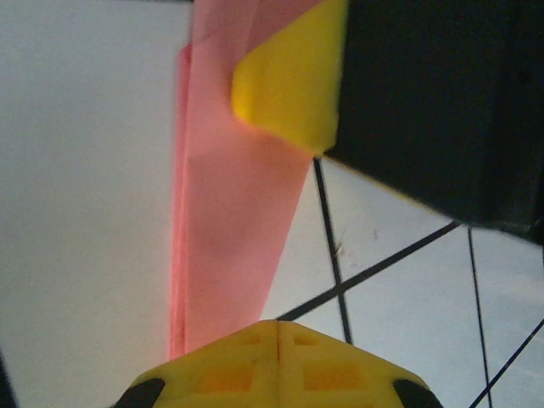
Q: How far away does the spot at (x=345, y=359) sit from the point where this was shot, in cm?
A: 7.1 cm.
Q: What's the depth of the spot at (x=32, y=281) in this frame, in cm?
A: 7.8 cm.
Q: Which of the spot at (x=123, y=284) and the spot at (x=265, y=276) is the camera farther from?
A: The spot at (x=265, y=276).
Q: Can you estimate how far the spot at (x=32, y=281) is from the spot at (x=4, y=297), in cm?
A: 0.6 cm.
